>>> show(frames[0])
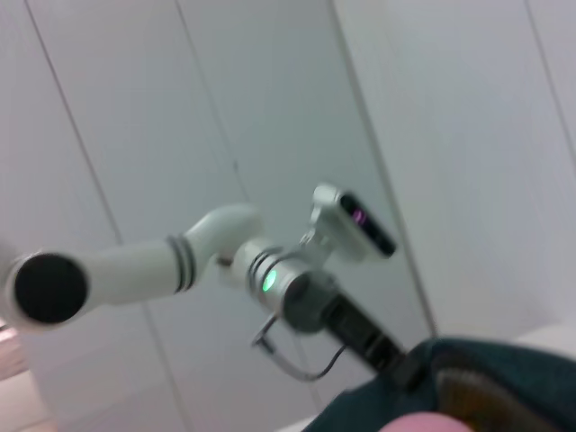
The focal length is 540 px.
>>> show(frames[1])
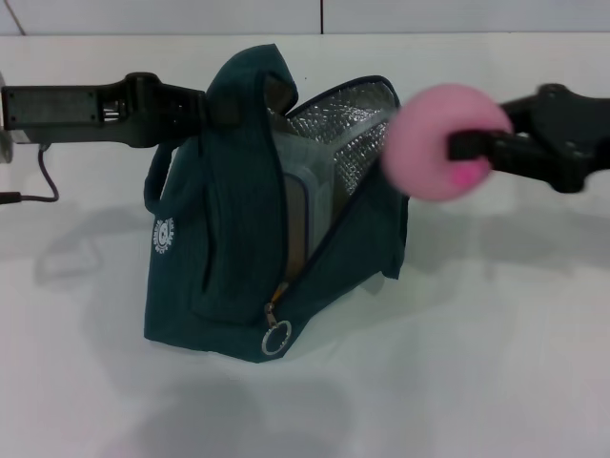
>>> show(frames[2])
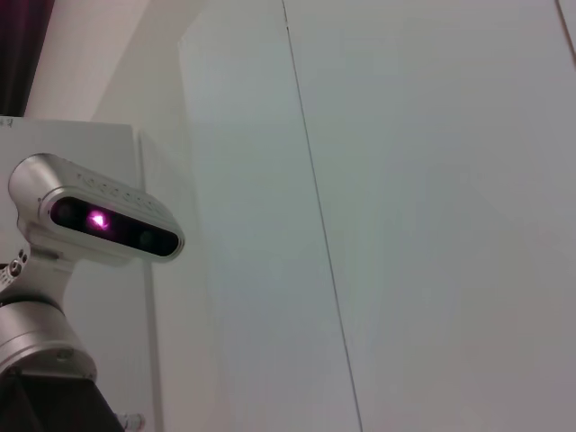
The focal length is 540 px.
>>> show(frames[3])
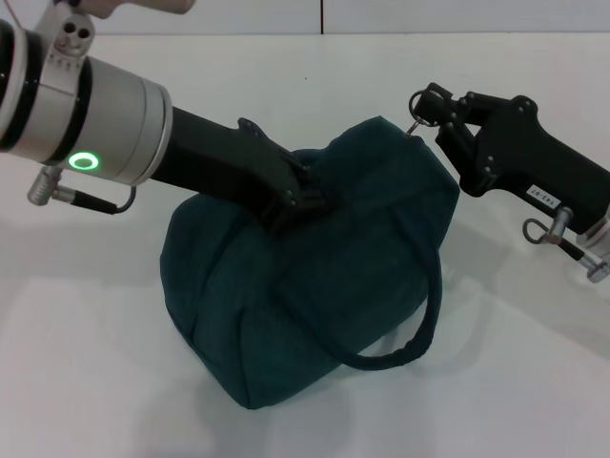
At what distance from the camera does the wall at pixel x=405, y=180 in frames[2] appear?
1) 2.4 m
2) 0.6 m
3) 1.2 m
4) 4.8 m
2
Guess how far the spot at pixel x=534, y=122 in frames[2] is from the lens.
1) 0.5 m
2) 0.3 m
1
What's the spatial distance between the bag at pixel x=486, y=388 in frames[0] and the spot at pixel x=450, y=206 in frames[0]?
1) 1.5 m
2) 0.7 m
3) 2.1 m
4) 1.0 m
2
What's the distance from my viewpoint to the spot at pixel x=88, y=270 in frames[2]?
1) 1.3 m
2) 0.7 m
1
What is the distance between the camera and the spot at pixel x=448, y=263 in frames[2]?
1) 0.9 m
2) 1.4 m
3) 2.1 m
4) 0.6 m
4
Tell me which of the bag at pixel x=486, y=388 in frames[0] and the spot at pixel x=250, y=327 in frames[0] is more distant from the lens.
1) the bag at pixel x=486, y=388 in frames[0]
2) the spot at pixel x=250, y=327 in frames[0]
2
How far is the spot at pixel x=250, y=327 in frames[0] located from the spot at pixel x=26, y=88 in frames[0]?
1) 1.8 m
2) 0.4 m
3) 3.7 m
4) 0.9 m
4
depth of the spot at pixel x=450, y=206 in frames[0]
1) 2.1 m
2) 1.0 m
2
